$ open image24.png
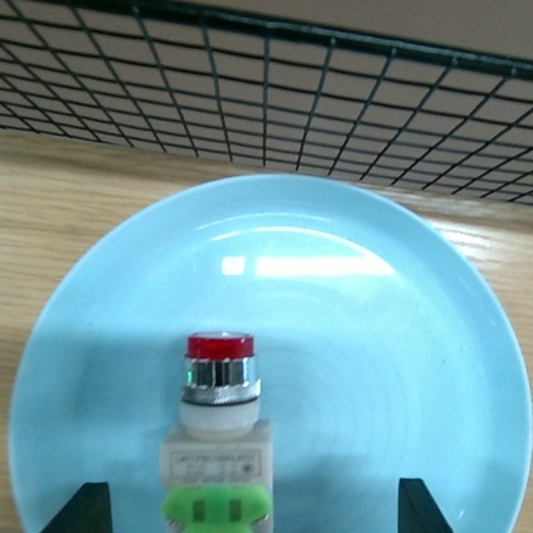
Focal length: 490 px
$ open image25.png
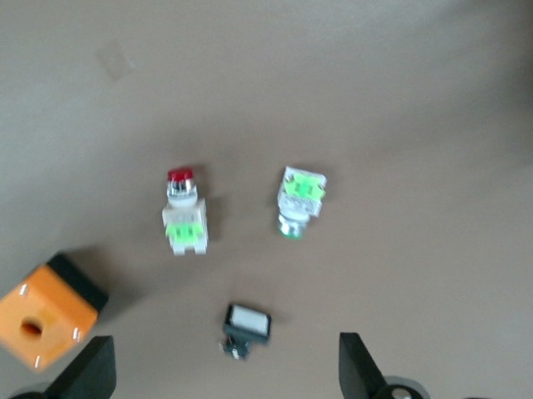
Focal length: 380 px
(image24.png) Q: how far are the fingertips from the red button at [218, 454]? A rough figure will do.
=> approx. 0.02 m
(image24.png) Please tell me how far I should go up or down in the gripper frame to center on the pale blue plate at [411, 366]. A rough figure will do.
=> up by 0.04 m
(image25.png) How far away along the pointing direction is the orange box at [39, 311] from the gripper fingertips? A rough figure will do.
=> approx. 0.19 m
